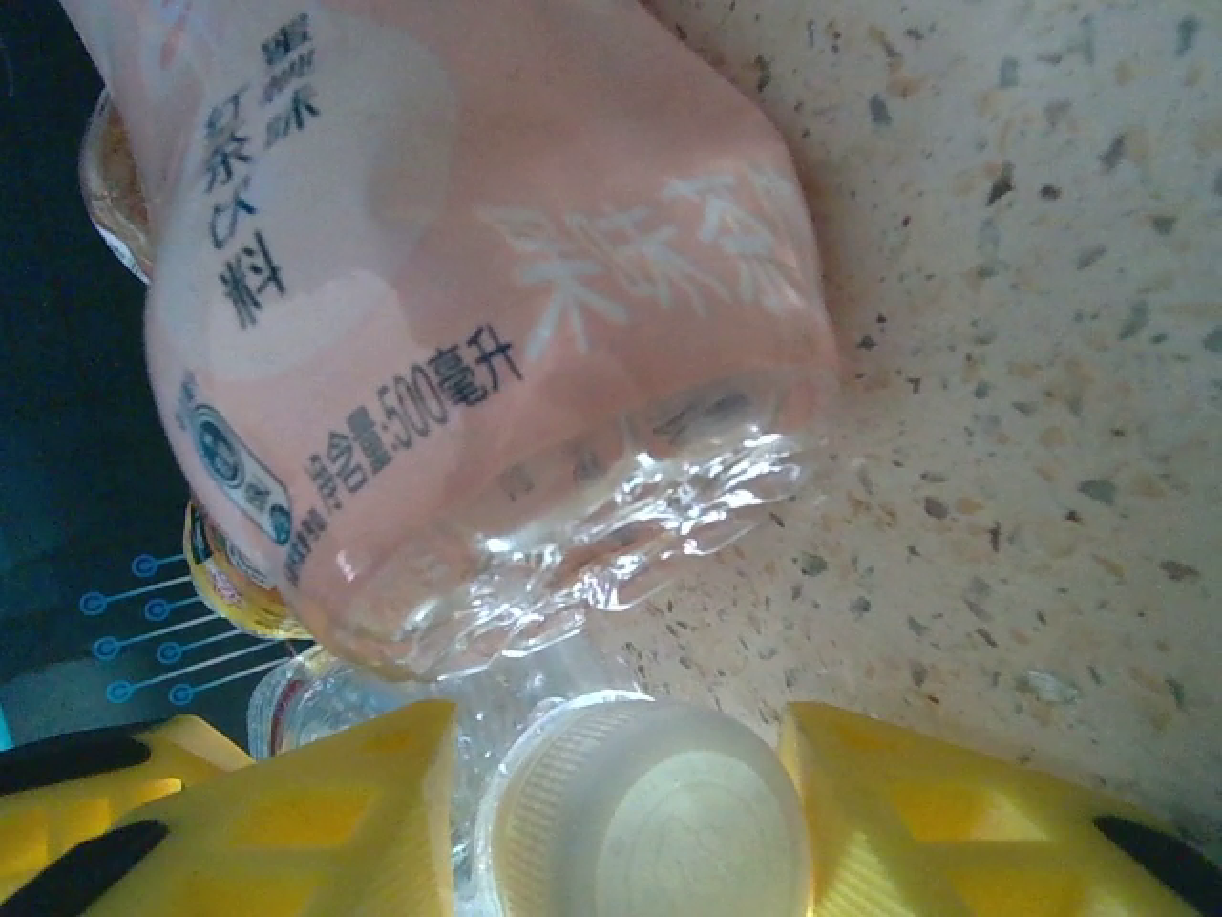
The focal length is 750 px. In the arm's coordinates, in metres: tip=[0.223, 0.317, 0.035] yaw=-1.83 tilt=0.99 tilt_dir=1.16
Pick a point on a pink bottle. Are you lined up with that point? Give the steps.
Pink bottle: at (489, 333)
Going straight down, the gripper lands at: (773, 675)
Error right in the picture ≈ 0.016 m, after correcting for the viewing angle (in raw pixels, the point is left of the landing spot)
Error up in the picture ≈ 0.055 m
Picture right, in the arm's axes = (cos(yaw), sin(yaw)) = (cos(-1.83), sin(-1.83)) = (-0.256, -0.967)
Picture up, in the arm's axes = (-sin(yaw), cos(yaw)) = (0.967, -0.256)
Move = error right × picture right + error up × picture up = 0.016 × (-0.256, -0.967) + 0.055 × (0.967, -0.256) = (0.049, -0.030) m
Target = tip + move = (0.223, 0.317) + (0.049, -0.030) = (0.272, 0.287) m
Distance to move = √(0.049² + (-0.030)²) = 0.057 m
Lined up (within 0.02 m)? 0.057 ≥ 0.02, so no
